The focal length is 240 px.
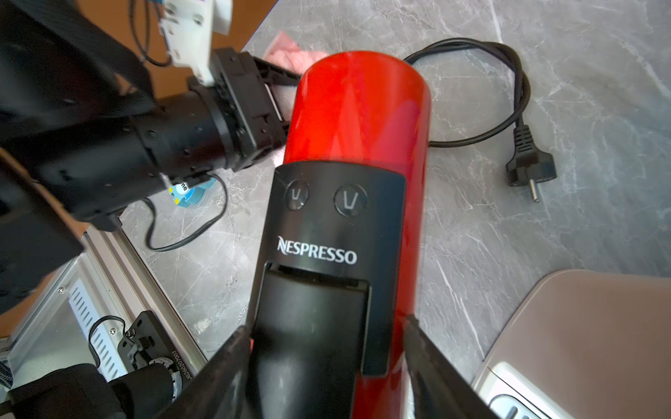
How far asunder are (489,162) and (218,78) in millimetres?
283

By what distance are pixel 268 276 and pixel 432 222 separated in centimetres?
22.6

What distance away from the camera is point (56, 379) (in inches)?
8.71

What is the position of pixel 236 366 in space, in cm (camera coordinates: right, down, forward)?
(-3.0, 5.0, 7.8)

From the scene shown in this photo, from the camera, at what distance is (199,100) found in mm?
166

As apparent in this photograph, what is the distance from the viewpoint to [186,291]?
0.348m

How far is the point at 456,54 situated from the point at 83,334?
0.695 m

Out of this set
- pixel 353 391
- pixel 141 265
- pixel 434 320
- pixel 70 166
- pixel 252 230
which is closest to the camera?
pixel 353 391

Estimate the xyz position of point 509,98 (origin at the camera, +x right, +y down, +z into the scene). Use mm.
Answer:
(214, -117, 277)

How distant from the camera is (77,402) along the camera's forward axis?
21.5 cm

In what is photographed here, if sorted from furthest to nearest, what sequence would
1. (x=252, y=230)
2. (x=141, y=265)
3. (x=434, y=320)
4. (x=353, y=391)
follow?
(x=141, y=265) > (x=252, y=230) > (x=434, y=320) > (x=353, y=391)

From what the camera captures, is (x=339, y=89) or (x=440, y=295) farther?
(x=440, y=295)

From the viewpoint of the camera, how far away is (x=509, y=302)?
0.234 metres

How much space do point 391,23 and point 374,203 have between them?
1.179 ft

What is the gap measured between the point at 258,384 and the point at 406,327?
2.33 inches

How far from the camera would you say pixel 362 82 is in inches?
4.37

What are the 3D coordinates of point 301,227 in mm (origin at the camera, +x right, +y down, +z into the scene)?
(-11, 9, 98)

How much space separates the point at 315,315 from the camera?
8.6 cm

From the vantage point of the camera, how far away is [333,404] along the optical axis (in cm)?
8.0

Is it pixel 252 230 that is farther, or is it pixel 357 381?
pixel 252 230

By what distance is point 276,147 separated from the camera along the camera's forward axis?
0.591 feet

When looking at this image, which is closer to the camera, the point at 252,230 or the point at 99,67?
the point at 99,67

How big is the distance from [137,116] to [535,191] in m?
0.347
